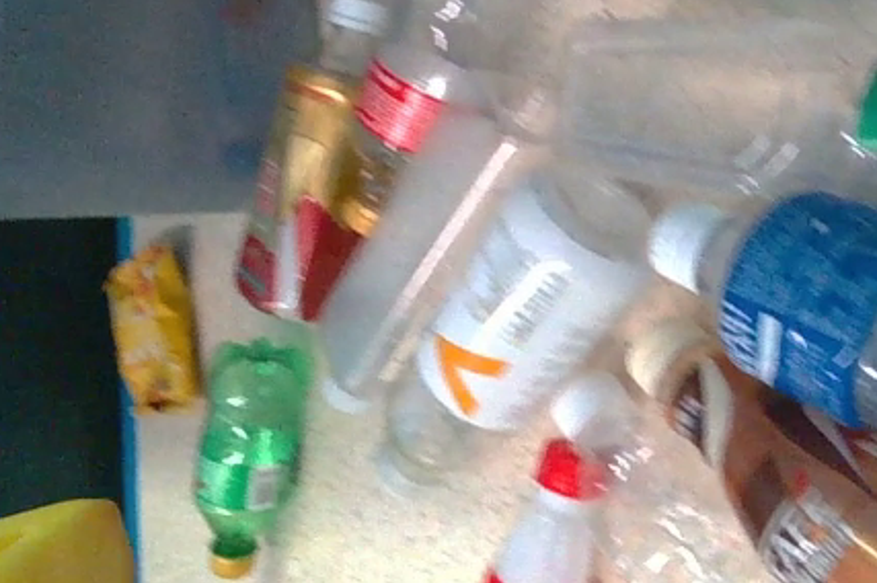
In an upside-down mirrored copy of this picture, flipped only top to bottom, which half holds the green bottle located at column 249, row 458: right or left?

Left

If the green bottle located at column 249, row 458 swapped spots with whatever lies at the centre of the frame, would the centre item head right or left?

Left

